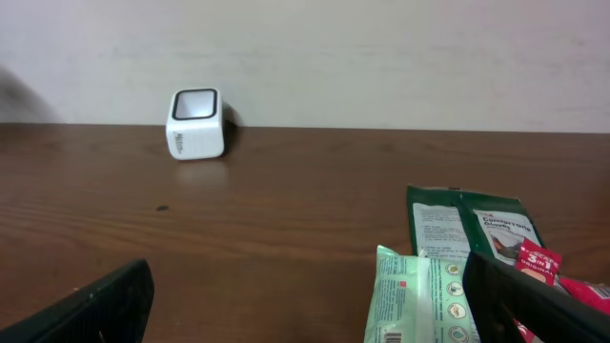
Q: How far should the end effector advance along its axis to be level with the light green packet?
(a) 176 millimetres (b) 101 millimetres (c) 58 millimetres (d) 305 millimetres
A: b
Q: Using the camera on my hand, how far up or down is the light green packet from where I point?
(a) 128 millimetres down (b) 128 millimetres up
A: a
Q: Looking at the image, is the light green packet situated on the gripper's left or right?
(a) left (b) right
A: b
